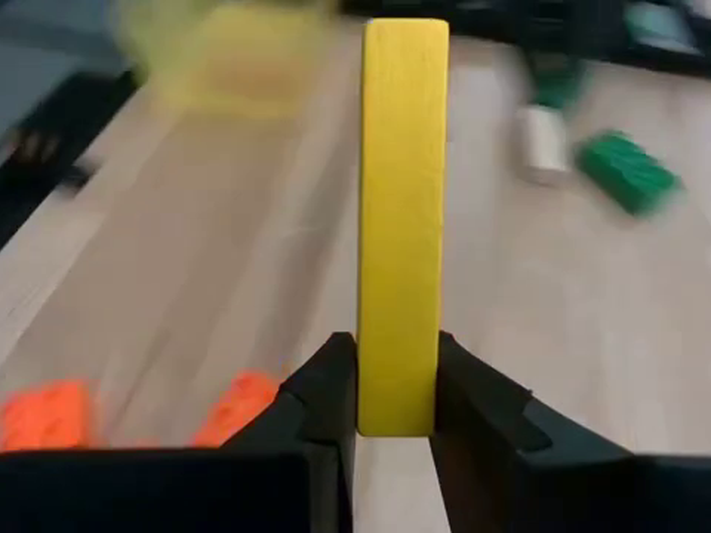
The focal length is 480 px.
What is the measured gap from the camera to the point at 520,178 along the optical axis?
0.328 metres

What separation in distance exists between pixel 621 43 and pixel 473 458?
1.510 feet

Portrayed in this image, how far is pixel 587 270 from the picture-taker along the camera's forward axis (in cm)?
28.5

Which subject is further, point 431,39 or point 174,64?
point 174,64

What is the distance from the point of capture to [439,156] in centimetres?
8.5

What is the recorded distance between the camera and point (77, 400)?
0.666ft

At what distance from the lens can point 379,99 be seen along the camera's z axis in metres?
0.084

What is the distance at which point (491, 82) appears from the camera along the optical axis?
39.4 cm

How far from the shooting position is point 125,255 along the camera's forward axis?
0.895 ft

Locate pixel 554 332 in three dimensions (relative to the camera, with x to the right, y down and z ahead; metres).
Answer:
(0.107, 0.036, 0.259)

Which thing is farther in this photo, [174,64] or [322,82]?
[322,82]

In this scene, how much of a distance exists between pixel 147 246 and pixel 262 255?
0.222 ft

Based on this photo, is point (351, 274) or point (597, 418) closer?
point (597, 418)

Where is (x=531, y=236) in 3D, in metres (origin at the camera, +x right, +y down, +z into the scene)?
(0.109, -0.019, 0.298)

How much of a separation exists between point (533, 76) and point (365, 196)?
1.181ft

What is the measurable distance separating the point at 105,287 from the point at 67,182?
0.293ft

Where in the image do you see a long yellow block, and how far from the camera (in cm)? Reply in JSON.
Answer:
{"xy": [405, 194], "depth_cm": 8.5}

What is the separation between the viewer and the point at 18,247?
27.1cm
